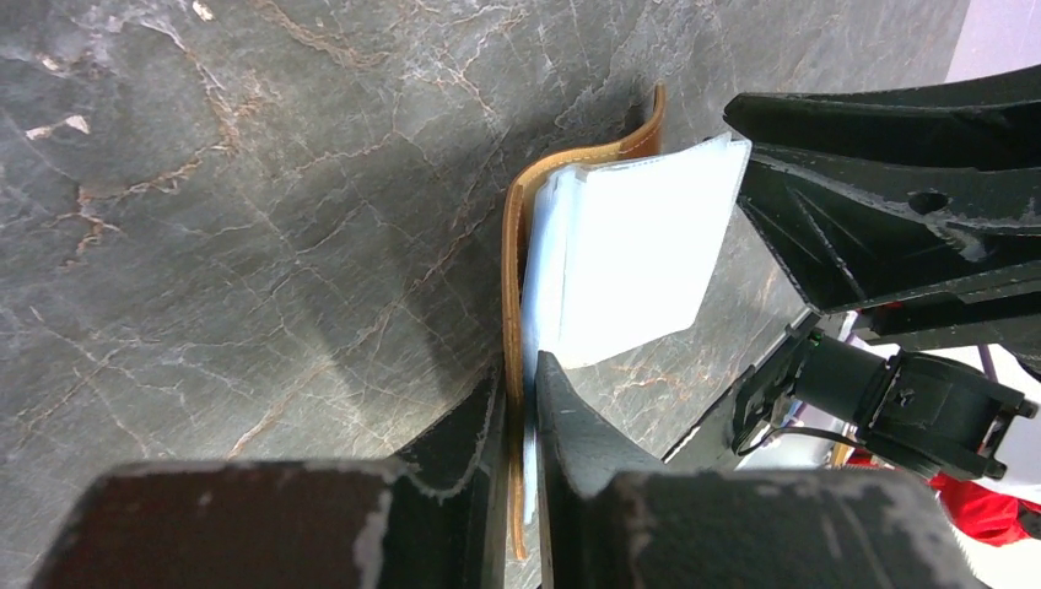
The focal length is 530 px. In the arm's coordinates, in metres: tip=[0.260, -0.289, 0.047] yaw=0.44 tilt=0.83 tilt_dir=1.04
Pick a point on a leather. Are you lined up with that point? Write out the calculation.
Leather: pixel (518, 220)
Where the gripper would land if lowered vertically: (443, 315)
Gap right in the image ≈ 0.005 m
Gap up in the image ≈ 0.039 m
Image right, in the arm's axes = (cos(yaw), sin(yaw)) = (cos(0.44), sin(0.44)) = (0.905, 0.426)
Image up, in the arm's axes = (-sin(yaw), cos(yaw)) = (-0.426, 0.905)
Move = gap right · image right + gap up · image up = 0.005 · (0.905, 0.426) + 0.039 · (-0.426, 0.905) = (-0.012, 0.037) m
New position = tip + move = (0.260, -0.289) + (-0.012, 0.037) = (0.248, -0.252) m
Distance to move = √((-0.012)² + 0.037²) = 0.039 m
Lined up (within 0.02 m)? 0.039 ≥ 0.02, so no
